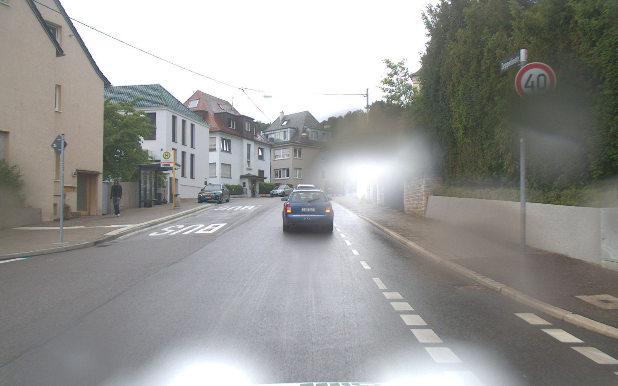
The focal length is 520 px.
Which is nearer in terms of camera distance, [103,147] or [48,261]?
[48,261]

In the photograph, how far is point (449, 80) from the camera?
1817 cm

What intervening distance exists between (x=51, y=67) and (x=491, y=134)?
18101mm

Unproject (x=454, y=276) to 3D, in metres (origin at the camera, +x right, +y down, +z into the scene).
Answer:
(2.45, 1.45, 9.11)

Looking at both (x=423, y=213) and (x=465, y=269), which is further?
(x=423, y=213)

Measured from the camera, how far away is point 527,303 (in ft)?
24.8

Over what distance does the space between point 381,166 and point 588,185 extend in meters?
23.6

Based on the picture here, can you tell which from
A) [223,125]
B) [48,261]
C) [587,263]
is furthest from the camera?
[223,125]

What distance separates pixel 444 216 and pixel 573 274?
11.4 meters

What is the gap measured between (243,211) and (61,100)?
1046cm

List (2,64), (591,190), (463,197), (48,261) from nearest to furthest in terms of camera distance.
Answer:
(591,190)
(48,261)
(463,197)
(2,64)

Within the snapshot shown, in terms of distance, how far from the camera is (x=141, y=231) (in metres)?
18.9

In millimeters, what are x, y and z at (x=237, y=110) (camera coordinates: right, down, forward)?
(-11087, -10901, 75265)

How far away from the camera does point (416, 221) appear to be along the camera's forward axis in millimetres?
19684

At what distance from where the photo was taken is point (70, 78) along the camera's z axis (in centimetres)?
2592

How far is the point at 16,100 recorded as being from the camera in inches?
811

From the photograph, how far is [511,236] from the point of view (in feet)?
43.9

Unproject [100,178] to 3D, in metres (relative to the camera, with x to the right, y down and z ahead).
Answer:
(-11.33, -0.58, 27.63)

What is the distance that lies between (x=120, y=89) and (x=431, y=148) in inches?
1529

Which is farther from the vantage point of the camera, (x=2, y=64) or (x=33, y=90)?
(x=33, y=90)

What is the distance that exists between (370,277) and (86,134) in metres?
22.2

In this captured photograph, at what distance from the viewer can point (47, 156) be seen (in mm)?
21649

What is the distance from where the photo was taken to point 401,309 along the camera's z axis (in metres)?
6.78
